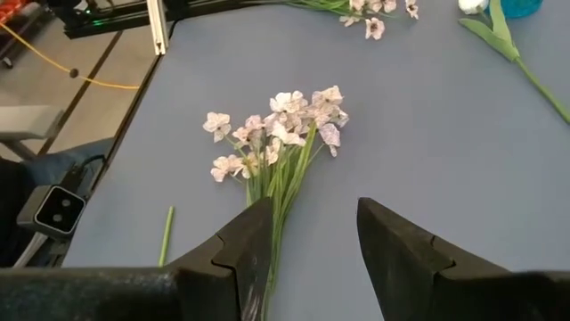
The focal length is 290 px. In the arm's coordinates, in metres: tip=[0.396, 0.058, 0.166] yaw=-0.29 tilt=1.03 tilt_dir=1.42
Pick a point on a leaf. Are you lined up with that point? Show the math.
Leaf: pixel (503, 45)
Going straight down, the gripper lands at: (347, 302)
Error right in the image ~ 0.216 m
Error up in the image ~ 0.261 m
Image right, in the arm's axes = (cos(yaw), sin(yaw)) = (cos(-0.29), sin(-0.29)) = (0.958, -0.286)
Image up, in the arm's axes = (-sin(yaw), cos(yaw)) = (0.286, 0.958)
Move = error right * image right + error up * image up = 0.216 * (0.958, -0.286) + 0.261 * (0.286, 0.958) = (0.282, 0.188) m
Target = tip + move = (0.396, 0.058) + (0.282, 0.188) = (0.678, 0.246) m
Distance to move = sqrt(0.282**2 + 0.188**2) = 0.339 m
Lined up (within 0.02 m)? 0.339 >= 0.02, so no
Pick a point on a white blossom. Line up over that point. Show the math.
White blossom: pixel (216, 125)
Going straight down, the gripper lands at: (347, 302)
Error right in the image ~ -0.127 m
Error up in the image ~ 0.190 m
Image right, in the arm's axes = (cos(yaw), sin(yaw)) = (cos(-0.29), sin(-0.29)) = (0.958, -0.286)
Image up, in the arm's axes = (-sin(yaw), cos(yaw)) = (0.286, 0.958)
Move = error right * image right + error up * image up = -0.127 * (0.958, -0.286) + 0.190 * (0.286, 0.958) = (-0.067, 0.218) m
Target = tip + move = (0.396, 0.058) + (-0.067, 0.218) = (0.329, 0.276) m
Distance to move = sqrt((-0.067)**2 + 0.218**2) = 0.228 m
Already lined up (within 0.02 m)? 0.228 >= 0.02, so no
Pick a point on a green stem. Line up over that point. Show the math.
Green stem: pixel (543, 89)
Going straight down, the gripper lands at: (347, 302)
Error right in the image ~ 0.228 m
Error up in the image ~ 0.190 m
Image right, in the arm's axes = (cos(yaw), sin(yaw)) = (cos(-0.29), sin(-0.29)) = (0.958, -0.286)
Image up, in the arm's axes = (-sin(yaw), cos(yaw)) = (0.286, 0.958)
Move = error right * image right + error up * image up = 0.228 * (0.958, -0.286) + 0.190 * (0.286, 0.958) = (0.273, 0.117) m
Target = tip + move = (0.396, 0.058) + (0.273, 0.117) = (0.669, 0.175) m
Distance to move = sqrt(0.273**2 + 0.117**2) = 0.297 m
Already lined up (within 0.02 m)? 0.297 >= 0.02, so no
